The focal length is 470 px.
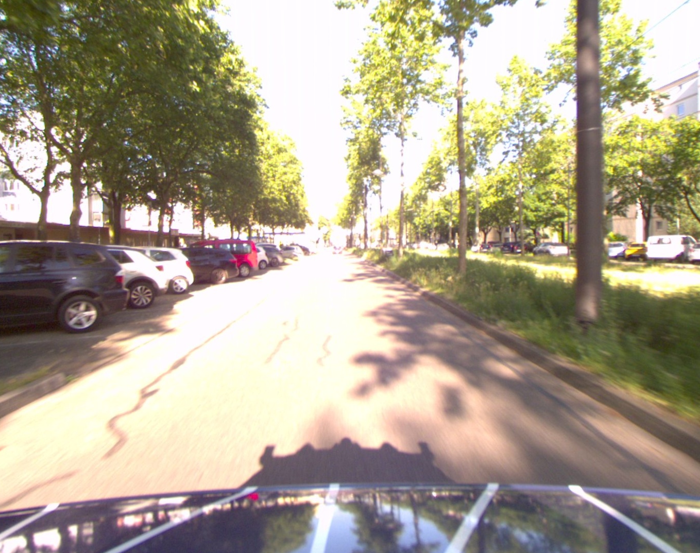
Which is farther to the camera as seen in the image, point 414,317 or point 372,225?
point 372,225

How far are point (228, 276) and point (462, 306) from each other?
10.8 m

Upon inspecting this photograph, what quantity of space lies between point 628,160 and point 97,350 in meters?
46.3

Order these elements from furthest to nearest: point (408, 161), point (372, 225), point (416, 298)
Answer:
point (372, 225)
point (408, 161)
point (416, 298)

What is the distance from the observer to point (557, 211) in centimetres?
4855

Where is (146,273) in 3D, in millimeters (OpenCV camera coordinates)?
(-5015, -86, 11350)

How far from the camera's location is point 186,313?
38.0 feet

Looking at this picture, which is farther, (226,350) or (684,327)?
(226,350)

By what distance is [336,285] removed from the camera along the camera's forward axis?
18.3 meters

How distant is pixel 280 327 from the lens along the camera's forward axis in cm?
951

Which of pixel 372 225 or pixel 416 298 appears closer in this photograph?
pixel 416 298

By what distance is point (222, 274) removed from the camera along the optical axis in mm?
18372

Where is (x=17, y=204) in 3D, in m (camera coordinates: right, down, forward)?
(-43.42, -9.45, 59.12)

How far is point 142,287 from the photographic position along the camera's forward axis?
1163 centimetres

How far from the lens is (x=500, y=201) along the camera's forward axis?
69.0 metres

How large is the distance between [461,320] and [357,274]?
14855 millimetres

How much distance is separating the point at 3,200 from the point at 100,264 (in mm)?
65308

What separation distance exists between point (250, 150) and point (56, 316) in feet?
85.0

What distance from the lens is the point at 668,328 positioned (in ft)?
17.5

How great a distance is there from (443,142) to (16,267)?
161 feet

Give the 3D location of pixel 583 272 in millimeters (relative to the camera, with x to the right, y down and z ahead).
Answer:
(3019, -62, 6193)

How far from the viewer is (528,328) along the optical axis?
7.54m

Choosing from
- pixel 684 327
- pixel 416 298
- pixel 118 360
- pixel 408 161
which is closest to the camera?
pixel 684 327
